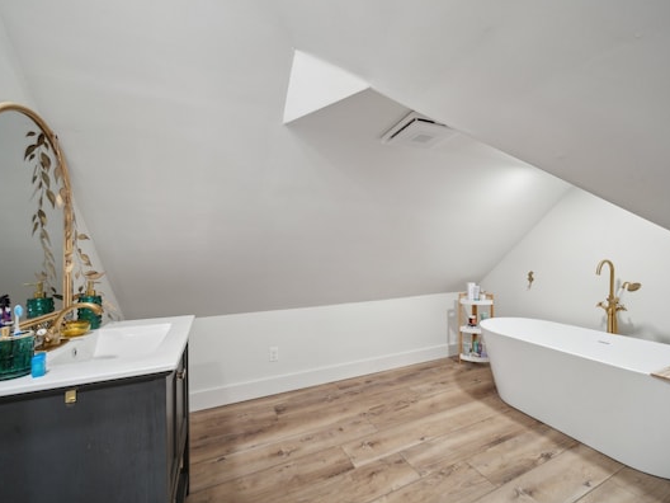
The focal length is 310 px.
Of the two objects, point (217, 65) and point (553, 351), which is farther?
point (553, 351)

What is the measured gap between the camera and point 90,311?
5.41 feet

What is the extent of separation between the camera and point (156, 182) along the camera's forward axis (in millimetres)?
1674

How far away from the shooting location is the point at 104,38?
1218 mm

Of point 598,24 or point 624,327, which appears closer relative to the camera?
point 598,24

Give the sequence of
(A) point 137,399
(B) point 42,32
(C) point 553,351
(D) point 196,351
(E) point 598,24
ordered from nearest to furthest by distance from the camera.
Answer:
(E) point 598,24 → (A) point 137,399 → (B) point 42,32 → (C) point 553,351 → (D) point 196,351

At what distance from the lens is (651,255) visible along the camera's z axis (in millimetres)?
2211

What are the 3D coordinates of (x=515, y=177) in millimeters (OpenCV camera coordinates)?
(1457, -591, 2371)

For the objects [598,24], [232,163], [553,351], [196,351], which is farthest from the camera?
[196,351]

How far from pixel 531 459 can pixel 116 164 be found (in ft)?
9.21

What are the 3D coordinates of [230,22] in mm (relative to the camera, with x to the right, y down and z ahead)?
(-385, -862, 1220)

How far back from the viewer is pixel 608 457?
1.75 meters

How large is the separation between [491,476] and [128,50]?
8.71 ft

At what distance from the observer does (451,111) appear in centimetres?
121

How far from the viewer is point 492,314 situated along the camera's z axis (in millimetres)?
3348

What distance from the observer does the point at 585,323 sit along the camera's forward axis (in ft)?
8.57

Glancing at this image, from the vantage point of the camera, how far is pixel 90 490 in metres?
0.93

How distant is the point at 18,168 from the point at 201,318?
161 cm

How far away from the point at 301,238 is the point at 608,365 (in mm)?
2105

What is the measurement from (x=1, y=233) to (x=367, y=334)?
2.66 m

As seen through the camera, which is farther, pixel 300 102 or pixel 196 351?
pixel 196 351

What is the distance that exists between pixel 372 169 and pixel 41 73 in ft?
4.95

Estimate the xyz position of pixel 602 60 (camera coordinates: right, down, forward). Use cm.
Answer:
(69, -49, 74)
